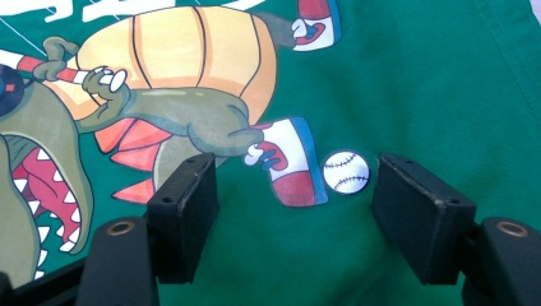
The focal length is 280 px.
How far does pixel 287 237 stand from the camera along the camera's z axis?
0.104 meters

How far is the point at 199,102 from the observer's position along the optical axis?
12.0 cm

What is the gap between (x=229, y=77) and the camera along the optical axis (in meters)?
0.124

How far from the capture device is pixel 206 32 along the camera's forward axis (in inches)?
5.15

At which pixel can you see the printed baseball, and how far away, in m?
(346, 171), 0.113 m

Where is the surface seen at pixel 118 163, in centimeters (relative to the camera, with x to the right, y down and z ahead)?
(-6.2, 0.4, 11.3)

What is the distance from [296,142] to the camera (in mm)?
116

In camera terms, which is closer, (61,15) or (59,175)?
(59,175)

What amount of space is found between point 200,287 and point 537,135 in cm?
15.0

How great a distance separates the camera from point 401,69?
12.5 centimetres

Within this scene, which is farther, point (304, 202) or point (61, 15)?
point (61, 15)

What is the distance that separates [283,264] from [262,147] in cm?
4.6

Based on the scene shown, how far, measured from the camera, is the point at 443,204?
65 mm

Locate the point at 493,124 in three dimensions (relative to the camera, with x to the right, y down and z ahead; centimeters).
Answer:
(9.5, -1.3, 11.8)

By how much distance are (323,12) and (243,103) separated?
0.062m

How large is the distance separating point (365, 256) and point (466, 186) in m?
0.051

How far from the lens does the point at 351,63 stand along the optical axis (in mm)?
126
